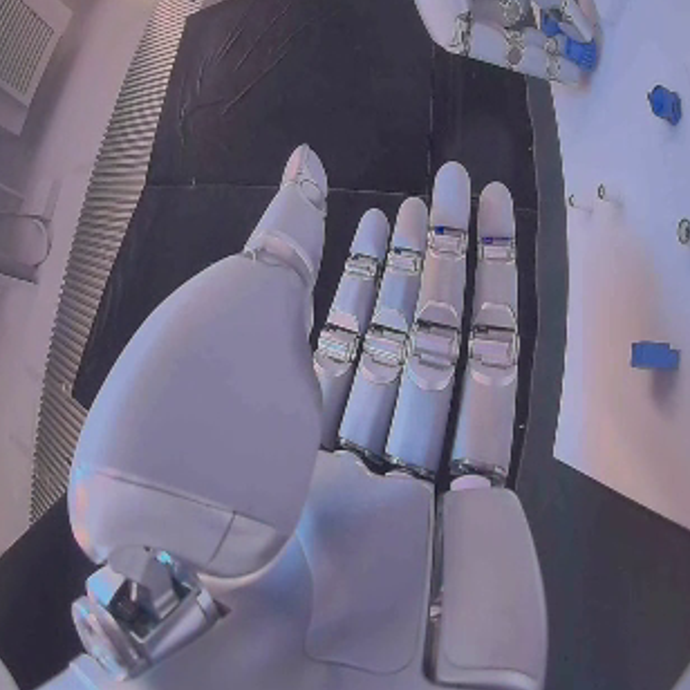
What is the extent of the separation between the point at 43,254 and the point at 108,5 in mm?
1361

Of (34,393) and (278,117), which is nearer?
(278,117)

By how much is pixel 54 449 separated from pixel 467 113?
1.857 metres

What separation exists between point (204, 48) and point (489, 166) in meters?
1.064

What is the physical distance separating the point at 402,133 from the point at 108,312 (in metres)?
1.071

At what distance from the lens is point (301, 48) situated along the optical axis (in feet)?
2.439

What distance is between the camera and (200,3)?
2.798 feet

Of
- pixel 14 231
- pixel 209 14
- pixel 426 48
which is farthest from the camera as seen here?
pixel 14 231

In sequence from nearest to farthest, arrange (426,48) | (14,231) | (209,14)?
(426,48)
(209,14)
(14,231)

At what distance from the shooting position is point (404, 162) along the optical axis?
68.1 centimetres

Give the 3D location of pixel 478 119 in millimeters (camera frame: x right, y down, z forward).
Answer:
(357, -424, 643)

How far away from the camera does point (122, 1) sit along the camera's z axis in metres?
0.944

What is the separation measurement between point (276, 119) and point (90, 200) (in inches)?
37.81

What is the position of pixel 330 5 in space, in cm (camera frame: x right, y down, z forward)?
(0.3, -87.5, 72.9)

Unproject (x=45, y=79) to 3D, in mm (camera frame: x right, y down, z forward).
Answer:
(-1792, -1261, 901)

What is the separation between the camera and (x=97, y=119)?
37.88 inches

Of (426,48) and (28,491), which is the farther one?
(28,491)

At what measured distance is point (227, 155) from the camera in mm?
781

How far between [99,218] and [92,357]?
0.487 m

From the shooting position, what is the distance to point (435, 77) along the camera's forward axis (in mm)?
665

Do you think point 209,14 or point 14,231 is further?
point 14,231

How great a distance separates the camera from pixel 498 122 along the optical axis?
633 mm

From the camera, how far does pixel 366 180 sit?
699 millimetres
